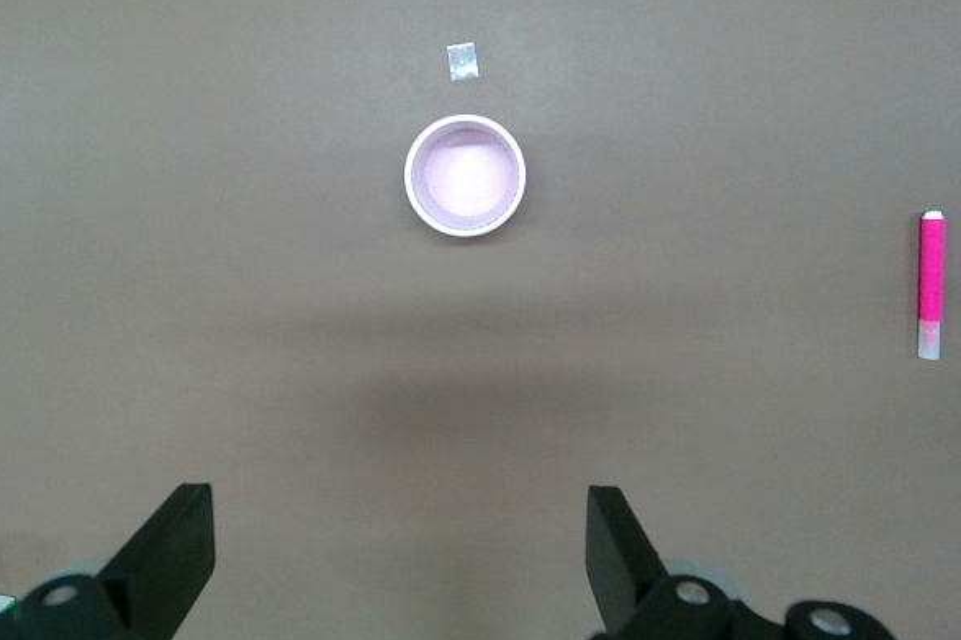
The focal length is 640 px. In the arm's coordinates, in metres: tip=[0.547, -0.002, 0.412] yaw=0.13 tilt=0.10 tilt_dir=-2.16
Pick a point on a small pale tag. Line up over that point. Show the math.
Small pale tag: at (465, 61)
Going straight down, the gripper lands at: (462, 253)
Error right in the image: about 0.006 m
Error up in the image: about 0.167 m
Image right, in the arm's axes = (cos(yaw), sin(yaw)) = (cos(0.13), sin(0.13)) = (0.992, 0.130)
Image up, in the arm's axes = (-sin(yaw), cos(yaw)) = (-0.130, 0.992)
Move = error right * image right + error up * image up = 0.006 * (0.992, 0.130) + 0.167 * (-0.130, 0.992) = (-0.016, 0.166) m
Goal = tip + move = (0.547, -0.002) + (-0.016, 0.166) = (0.531, 0.164) m
Distance to move = sqrt((-0.016)^2 + 0.166^2) = 0.167 m
Already lined up (within 0.02 m)? 0.167 >= 0.02, so no
